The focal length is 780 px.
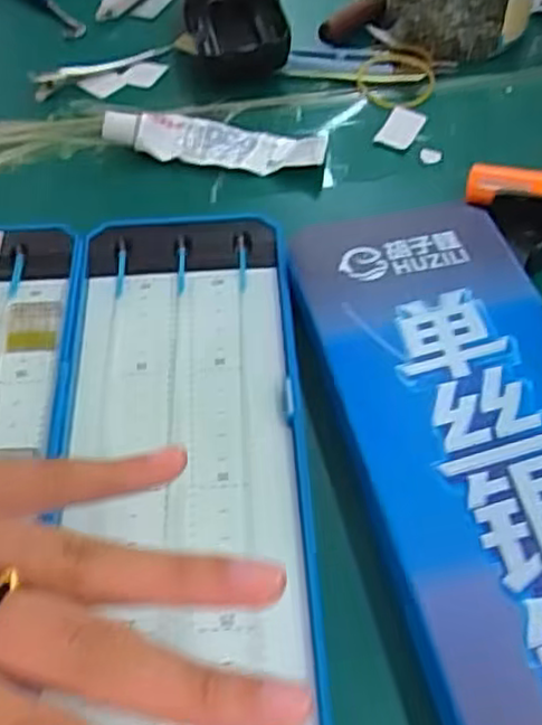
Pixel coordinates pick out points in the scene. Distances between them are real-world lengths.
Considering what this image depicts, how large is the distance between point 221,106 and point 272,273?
0.133m

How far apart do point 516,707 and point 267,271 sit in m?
0.194

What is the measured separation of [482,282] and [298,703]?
186 mm

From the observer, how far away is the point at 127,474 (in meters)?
0.224

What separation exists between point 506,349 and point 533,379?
0.015m

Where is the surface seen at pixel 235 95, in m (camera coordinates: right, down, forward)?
(-0.020, -0.147, 0.425)

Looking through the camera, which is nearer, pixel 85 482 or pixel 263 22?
pixel 85 482

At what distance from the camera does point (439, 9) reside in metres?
0.459

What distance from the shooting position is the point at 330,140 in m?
0.406

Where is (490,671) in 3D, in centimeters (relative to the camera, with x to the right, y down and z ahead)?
(5.9, 8.4, 21.4)

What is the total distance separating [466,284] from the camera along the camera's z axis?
0.309 meters

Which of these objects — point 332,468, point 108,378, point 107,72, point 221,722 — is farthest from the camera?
point 107,72

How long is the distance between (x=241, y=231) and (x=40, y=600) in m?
0.202

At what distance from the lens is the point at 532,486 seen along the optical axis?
0.250m

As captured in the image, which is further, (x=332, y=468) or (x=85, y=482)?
(x=332, y=468)

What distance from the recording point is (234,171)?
0.390 m

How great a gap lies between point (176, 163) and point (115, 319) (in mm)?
110

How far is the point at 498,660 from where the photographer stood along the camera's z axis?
0.216 m

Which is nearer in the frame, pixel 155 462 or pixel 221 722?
pixel 221 722

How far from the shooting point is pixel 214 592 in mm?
190

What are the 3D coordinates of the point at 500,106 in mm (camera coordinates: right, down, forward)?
(123, -137, 420)

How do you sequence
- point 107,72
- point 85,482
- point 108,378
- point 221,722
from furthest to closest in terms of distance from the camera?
1. point 107,72
2. point 108,378
3. point 85,482
4. point 221,722

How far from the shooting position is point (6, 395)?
0.298 metres
